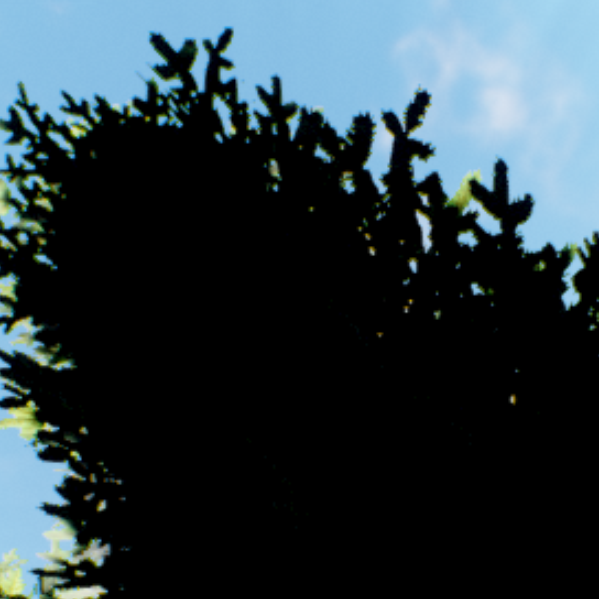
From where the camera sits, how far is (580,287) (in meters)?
2.33

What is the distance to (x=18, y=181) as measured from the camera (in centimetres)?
793

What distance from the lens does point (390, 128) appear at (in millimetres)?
3842

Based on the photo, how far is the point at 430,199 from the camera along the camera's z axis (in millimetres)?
3773

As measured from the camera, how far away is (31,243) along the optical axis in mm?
5461

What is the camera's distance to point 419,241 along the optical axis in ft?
15.8

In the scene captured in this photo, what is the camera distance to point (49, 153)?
775 centimetres

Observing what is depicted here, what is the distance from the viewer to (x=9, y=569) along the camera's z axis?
11.3 meters
